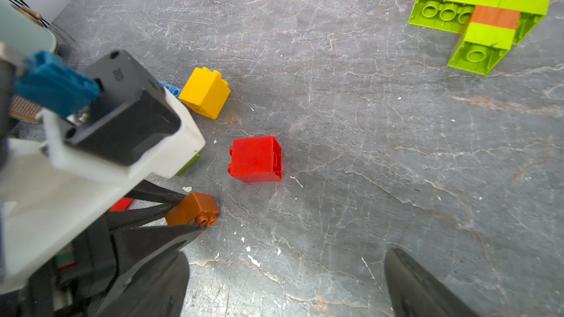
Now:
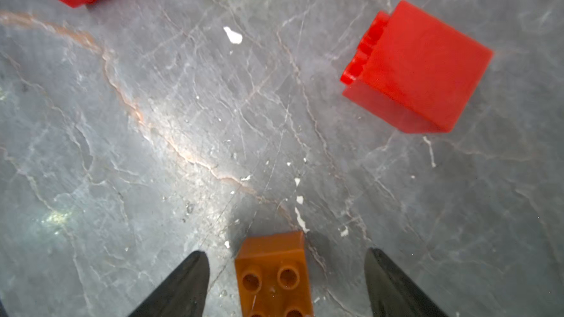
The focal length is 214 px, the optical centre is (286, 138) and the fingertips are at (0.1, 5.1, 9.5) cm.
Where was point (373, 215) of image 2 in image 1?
[288, 231]
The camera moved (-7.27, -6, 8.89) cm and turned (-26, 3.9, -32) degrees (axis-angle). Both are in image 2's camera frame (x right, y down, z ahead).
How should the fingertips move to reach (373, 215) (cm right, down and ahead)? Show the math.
Same point in image 1: (288, 231)
Lens distortion: small
Without the rotation = (288, 231) rotated by (26, -3.9, 32) degrees = (254, 118)
Parallax in x = 254 - 373 = -119 px
Pixels from centre = 254 - 286 = -32 px
Depth = (focal length * move right - pixels from centre * move ahead) / parallax = (214 * (-7.27) - (-32) * 8.89) / (-119) = (-1555.78 - (-284.48)) / (-119) = -1271.3 / (-119) = 10.7 cm
Right of the camera ≈ 4.4 cm
Down from the camera ≈ 3.6 cm
From the fingertips = (right, down, depth) - fingertips = (4.4, 3.6, 10.7) - (0.1, 5.1, 9.5) = (4.3, -1.5, 1.2) cm
Would closing now pinch that exact spot? no
